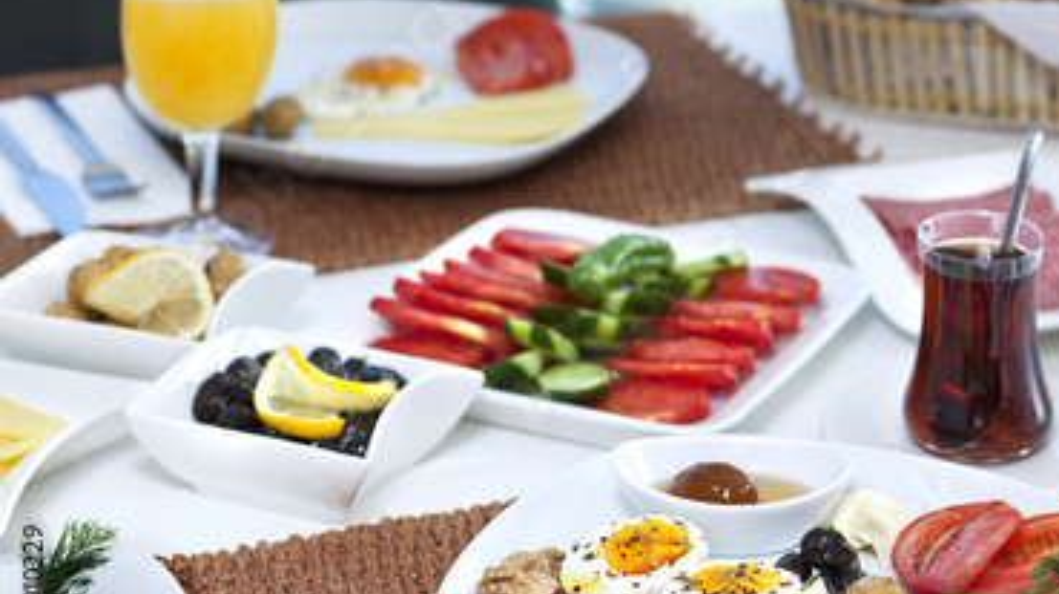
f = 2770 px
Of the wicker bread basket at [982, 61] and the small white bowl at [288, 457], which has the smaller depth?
The small white bowl.

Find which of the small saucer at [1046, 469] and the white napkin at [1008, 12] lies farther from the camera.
The white napkin.

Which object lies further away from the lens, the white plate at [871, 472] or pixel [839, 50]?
Pixel [839, 50].

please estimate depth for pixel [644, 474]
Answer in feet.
About 3.5 feet.

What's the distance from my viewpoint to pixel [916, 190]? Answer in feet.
About 4.5 feet.

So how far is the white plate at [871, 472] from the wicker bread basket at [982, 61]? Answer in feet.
About 1.5 feet.

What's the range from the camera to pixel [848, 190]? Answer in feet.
About 4.5 feet.

